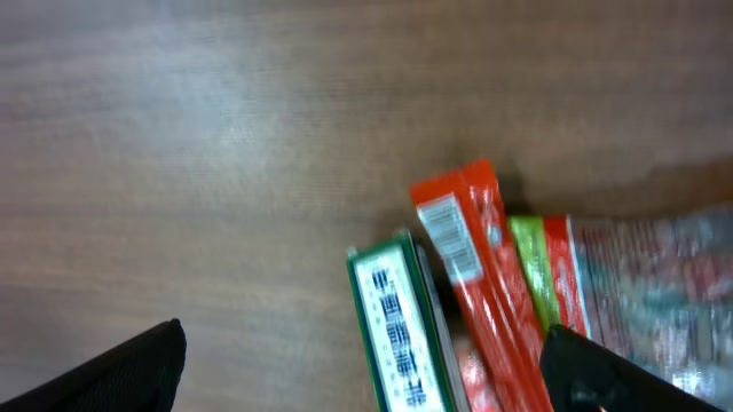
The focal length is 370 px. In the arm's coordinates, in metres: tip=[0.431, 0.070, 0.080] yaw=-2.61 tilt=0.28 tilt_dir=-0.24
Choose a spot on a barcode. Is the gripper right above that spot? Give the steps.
Barcode: pixel (441, 215)
Spot straight below the gripper: (395, 252)
Gap right in the picture ≈ 0.018 m
Gap up in the picture ≈ 0.017 m
Picture right, in the arm's axes = (cos(yaw), sin(yaw)) = (cos(-2.61), sin(-2.61)) = (-0.862, -0.507)
Picture up, in the arm's axes = (-sin(yaw), cos(yaw)) = (0.507, -0.862)
Move = gap right × picture right + gap up × picture up = 0.018 × (-0.862, -0.507) + 0.017 × (0.507, -0.862) = (-0.007, -0.024) m
Target = tip + move = (0.431, 0.070) + (-0.007, -0.024) = (0.424, 0.046) m
Distance to move = √((-0.007)² + (-0.024)²) = 0.025 m
Lined up (within 0.02 m)? 0.025 ≥ 0.02, so no
